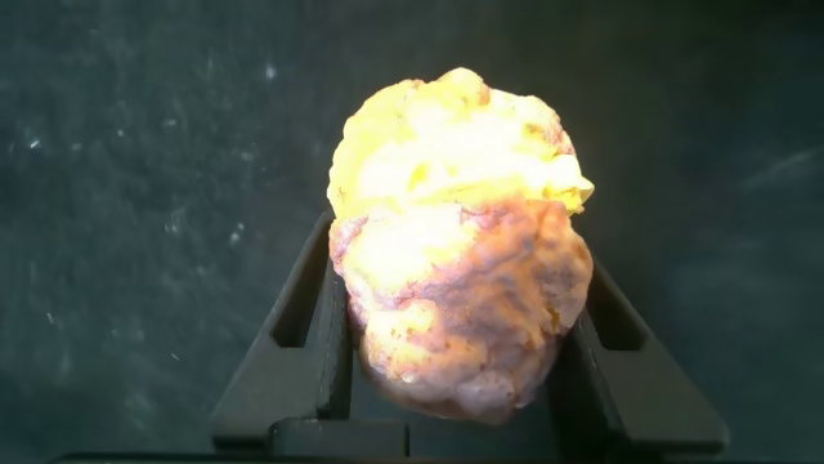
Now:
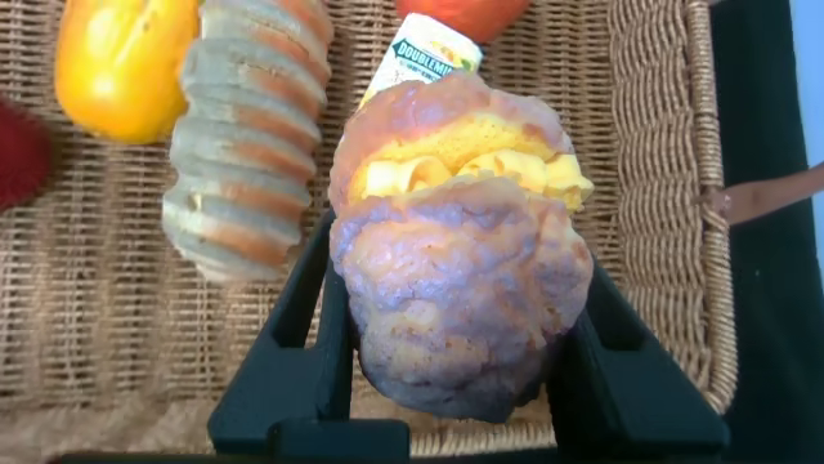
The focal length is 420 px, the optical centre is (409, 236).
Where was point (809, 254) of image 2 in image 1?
out of view
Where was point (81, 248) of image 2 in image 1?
out of view
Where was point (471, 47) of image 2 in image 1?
out of view
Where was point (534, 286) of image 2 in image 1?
moved
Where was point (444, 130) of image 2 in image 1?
moved
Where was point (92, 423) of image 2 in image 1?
out of view
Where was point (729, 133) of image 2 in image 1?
out of view
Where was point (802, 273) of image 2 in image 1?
out of view
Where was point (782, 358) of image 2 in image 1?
out of view
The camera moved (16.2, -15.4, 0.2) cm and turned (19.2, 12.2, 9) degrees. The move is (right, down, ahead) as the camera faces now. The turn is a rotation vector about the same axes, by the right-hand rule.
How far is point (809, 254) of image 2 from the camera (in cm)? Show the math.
Same point in image 1: out of view, so can't triangulate
Depth ≈ 27.9 cm
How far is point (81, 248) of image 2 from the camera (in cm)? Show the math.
Same point in image 1: out of view, so can't triangulate
Depth ≈ 20.2 cm
